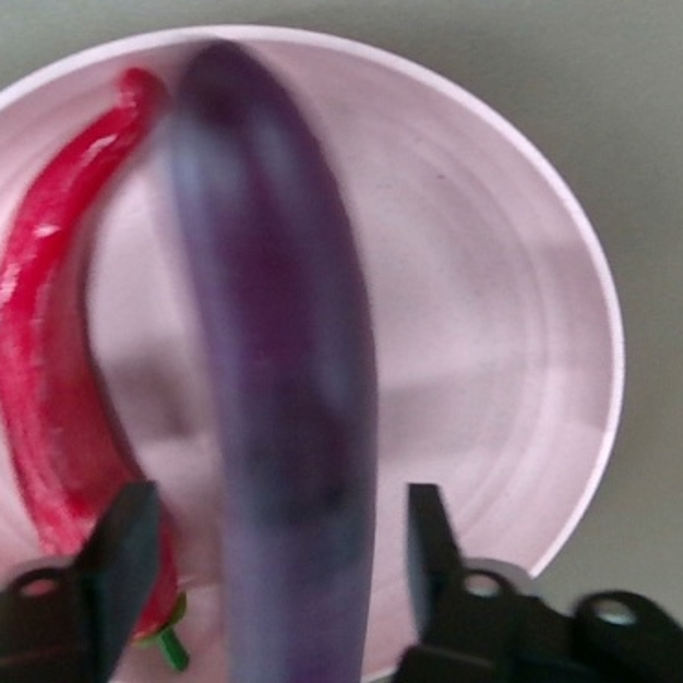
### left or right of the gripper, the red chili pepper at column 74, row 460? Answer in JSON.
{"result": "left"}

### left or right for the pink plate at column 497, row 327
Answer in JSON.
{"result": "right"}

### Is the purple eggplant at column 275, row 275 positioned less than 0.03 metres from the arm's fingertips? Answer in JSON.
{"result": false}

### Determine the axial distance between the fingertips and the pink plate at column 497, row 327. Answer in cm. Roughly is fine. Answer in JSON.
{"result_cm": 4}

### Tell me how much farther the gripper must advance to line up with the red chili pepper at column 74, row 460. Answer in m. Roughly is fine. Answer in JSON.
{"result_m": 0.02}

